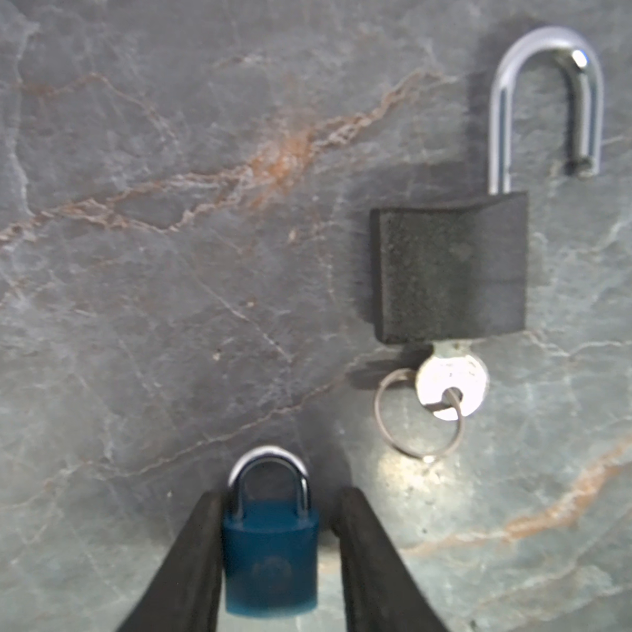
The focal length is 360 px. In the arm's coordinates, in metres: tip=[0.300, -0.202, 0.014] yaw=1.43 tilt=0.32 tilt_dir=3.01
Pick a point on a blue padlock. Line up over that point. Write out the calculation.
Blue padlock: at (269, 530)
Where the gripper would land: (271, 516)
Gap right in the picture ≈ 0.000 m
Gap up in the picture ≈ 0.002 m
Picture right, in the arm's axes = (cos(yaw), sin(yaw)) = (cos(1.43), sin(1.43)) = (0.140, 0.990)
Picture up, in the arm's axes = (-sin(yaw), cos(yaw)) = (-0.990, 0.140)
Move = gap right * picture right + gap up * picture up = 0.000 * (0.140, 0.990) + 0.002 * (-0.990, 0.140) = (-0.002, 0.000) m
New position = tip + move = (0.300, -0.202) + (-0.002, 0.000) = (0.298, -0.202) m
Length of the move = sqrt((-0.002)^2 + 0.000^2) = 0.002 m
Lined up before moving (within 0.02 m)? 0.002 < 0.02, so yes
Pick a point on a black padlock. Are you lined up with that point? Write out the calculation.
Black padlock: at (448, 251)
Where the gripper would land: (271, 516)
Gap right in the picture ≈ 0.037 m
Gap up in the picture ≈ 0.065 m
Picture right, in the arm's axes = (cos(yaw), sin(yaw)) = (cos(1.43), sin(1.43)) = (0.140, 0.990)
Picture up, in the arm's axes = (-sin(yaw), cos(yaw)) = (-0.990, 0.140)
Move = gap right * picture right + gap up * picture up = 0.037 * (0.140, 0.990) + 0.065 * (-0.990, 0.140) = (-0.059, 0.046) m
New position = tip + move = (0.300, -0.202) + (-0.059, 0.046) = (0.241, -0.156) m
Length of the move = sqrt((-0.059)^2 + 0.046^2) = 0.075 m
Lined up (within 0.02 m)? 0.075 >= 0.02, so no
